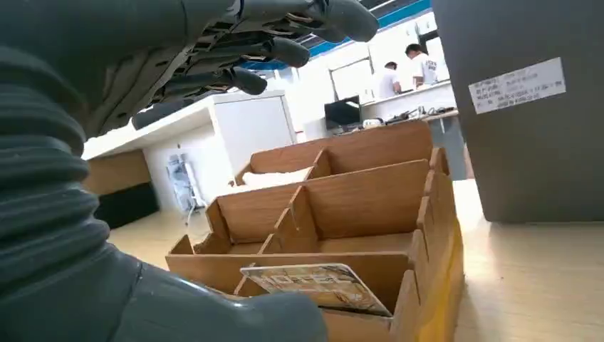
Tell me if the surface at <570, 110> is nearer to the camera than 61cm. Yep.
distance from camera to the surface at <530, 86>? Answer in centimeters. ~27.0cm.
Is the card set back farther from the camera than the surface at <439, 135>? Nope.
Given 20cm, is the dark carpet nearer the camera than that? Not found.
